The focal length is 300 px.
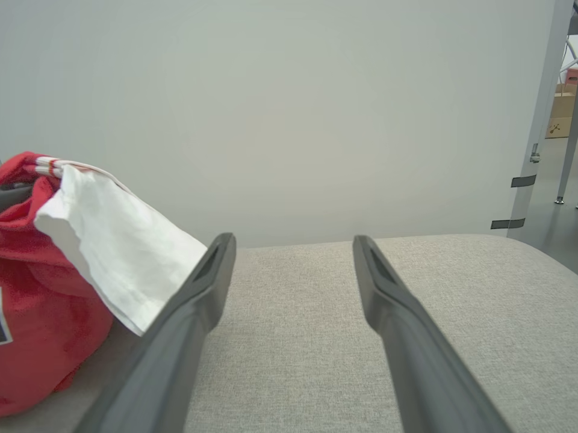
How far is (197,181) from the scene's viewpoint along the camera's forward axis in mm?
665

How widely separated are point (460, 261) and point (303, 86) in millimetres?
404

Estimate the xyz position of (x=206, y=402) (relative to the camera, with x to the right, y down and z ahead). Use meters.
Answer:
(-0.067, 0.150, 0.234)

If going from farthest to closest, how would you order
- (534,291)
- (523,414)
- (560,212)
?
1. (560,212)
2. (534,291)
3. (523,414)

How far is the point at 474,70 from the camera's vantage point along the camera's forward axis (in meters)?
0.517

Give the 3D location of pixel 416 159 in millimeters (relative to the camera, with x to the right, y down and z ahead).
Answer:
(257, -116, 594)

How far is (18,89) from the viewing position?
0.616 metres

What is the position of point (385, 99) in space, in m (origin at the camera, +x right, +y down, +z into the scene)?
(0.181, -0.221, 0.554)

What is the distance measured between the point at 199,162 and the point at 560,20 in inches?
27.95

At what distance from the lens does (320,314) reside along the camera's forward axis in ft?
1.036

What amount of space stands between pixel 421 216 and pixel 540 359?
421mm

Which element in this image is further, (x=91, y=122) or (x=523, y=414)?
(x=91, y=122)

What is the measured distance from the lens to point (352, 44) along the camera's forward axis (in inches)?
20.53

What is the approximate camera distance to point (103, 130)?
0.637 meters

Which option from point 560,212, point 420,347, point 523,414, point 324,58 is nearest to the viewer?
point 420,347

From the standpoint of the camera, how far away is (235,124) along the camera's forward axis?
0.603 m

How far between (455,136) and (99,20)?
721mm

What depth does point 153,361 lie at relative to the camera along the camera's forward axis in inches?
2.49

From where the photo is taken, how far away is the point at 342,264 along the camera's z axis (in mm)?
409

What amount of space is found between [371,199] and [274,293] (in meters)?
0.368

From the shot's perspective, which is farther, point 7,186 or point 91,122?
point 91,122

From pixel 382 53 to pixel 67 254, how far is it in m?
0.561
